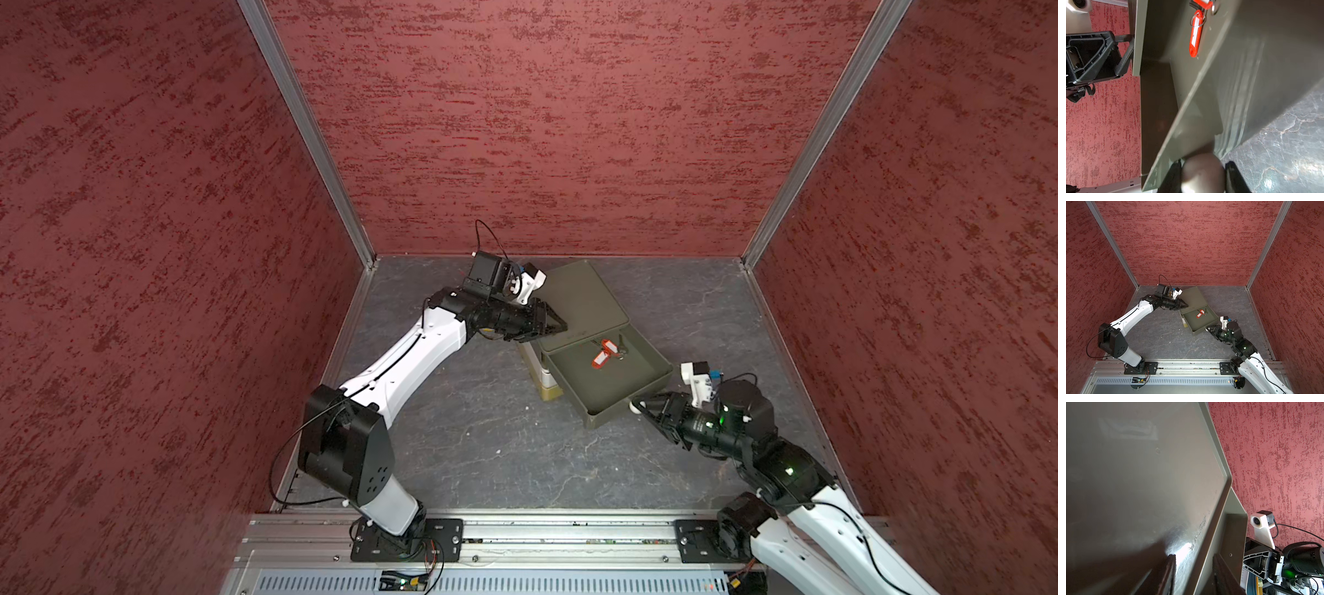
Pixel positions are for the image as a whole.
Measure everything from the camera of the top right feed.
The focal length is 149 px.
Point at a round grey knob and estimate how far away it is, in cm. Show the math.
Location: (1201, 178)
Endpoints: (1181, 180), (1224, 181)
Size in the image = sqrt((1224 - 1181)^2 + (181 - 180)^2) = 43 px
Physical size ≈ 2.4 cm
Depth = focal length * physical size / size in the image = 149 * 2.4 / 43 = 8.3 cm
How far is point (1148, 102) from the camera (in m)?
0.218
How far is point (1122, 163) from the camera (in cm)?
70.4
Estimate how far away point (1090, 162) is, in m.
0.650
